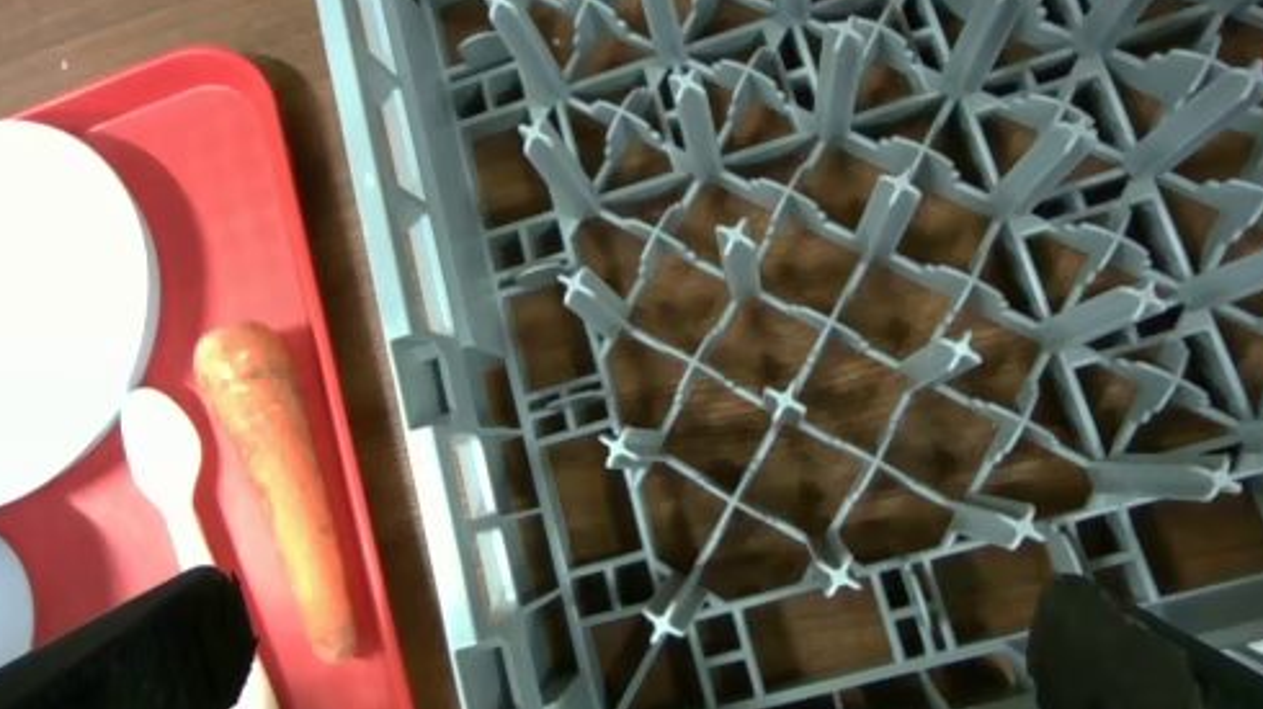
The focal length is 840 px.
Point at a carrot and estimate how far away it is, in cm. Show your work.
Location: (243, 362)
Edges: (225, 328), (352, 618)
Apparent size = sqrt((352 - 225)**2 + (618 - 328)**2) = 317 px
Actual size ~ 13.0 cm
Distance = focal length * actual size / apparent size = 840 * 13.0 / 317 = 34.4 cm
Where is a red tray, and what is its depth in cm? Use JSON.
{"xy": [181, 122], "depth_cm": 40.4}
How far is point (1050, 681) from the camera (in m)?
0.091
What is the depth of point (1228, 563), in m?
0.298
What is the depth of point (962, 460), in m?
0.315
